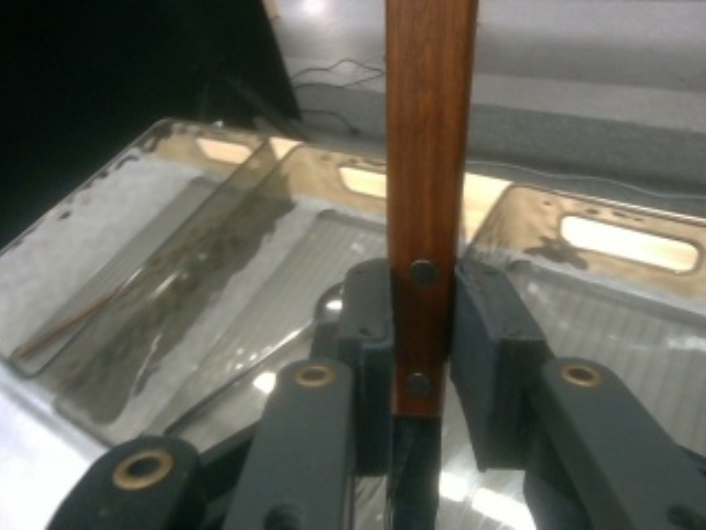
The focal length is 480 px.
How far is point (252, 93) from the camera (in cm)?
153.5
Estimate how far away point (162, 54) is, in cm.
120.2
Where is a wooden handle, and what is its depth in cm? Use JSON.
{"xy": [429, 25], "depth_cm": 7.1}
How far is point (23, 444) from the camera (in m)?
0.360
